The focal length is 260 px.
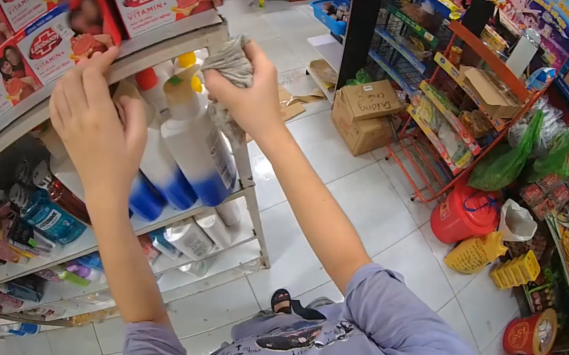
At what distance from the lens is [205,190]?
391 mm

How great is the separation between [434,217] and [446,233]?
135mm

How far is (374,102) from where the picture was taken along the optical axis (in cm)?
136.1

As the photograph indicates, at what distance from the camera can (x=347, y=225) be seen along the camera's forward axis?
31.7 cm

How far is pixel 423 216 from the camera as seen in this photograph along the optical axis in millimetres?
1440

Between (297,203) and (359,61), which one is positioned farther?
(359,61)

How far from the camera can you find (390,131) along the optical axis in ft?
4.872

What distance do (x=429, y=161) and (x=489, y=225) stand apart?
2.169ft

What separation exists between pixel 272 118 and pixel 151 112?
0.505 feet

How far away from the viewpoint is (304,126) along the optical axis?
161.0cm

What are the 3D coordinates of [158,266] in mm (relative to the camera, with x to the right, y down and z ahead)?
(-350, 255, 644)

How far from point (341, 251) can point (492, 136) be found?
1300mm

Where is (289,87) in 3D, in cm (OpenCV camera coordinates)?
(3.8, -64.2, 180.5)

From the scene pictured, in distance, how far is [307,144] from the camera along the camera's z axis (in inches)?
60.84

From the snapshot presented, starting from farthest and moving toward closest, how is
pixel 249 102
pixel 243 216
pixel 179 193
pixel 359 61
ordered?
pixel 359 61 → pixel 243 216 → pixel 179 193 → pixel 249 102

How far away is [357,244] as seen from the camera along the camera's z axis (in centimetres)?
31.5

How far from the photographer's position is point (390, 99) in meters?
1.381

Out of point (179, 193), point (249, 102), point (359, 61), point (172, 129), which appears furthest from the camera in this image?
point (359, 61)

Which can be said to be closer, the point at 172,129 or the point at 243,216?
the point at 172,129

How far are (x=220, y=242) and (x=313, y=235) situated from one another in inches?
16.89

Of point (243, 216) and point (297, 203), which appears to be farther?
point (243, 216)

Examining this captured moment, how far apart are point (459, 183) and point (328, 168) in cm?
72.8

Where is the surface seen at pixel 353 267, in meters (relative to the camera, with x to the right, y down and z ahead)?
(0.086, 0.113, 0.306)
